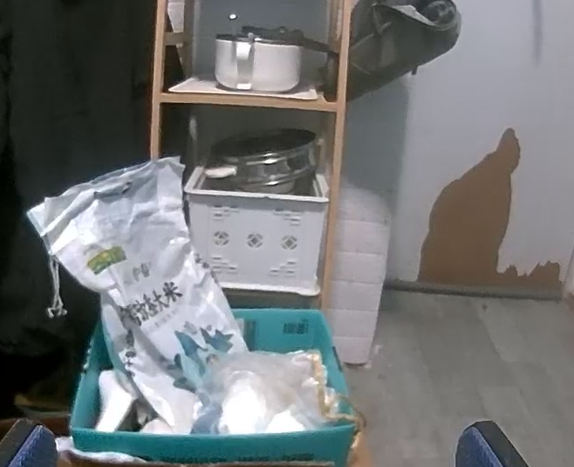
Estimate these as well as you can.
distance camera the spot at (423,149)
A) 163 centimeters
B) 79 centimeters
A
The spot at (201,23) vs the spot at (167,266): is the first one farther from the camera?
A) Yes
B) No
A
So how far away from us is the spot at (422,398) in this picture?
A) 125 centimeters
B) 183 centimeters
A
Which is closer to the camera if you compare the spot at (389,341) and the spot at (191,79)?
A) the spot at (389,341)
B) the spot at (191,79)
B
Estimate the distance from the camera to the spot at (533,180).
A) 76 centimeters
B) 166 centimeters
B
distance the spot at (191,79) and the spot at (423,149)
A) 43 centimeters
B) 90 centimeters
B
